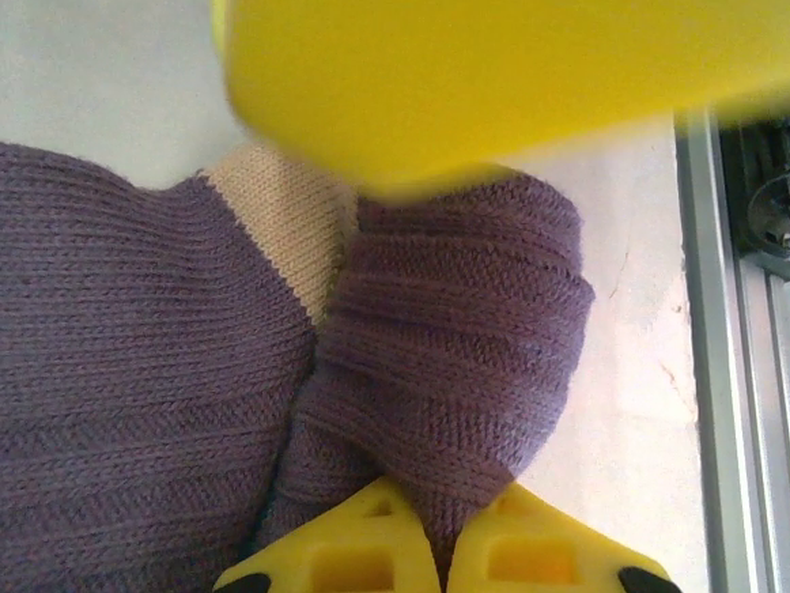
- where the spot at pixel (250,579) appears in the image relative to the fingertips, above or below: below
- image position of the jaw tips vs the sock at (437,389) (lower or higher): lower
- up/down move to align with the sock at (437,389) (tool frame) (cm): up by 3
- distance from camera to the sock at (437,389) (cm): 8
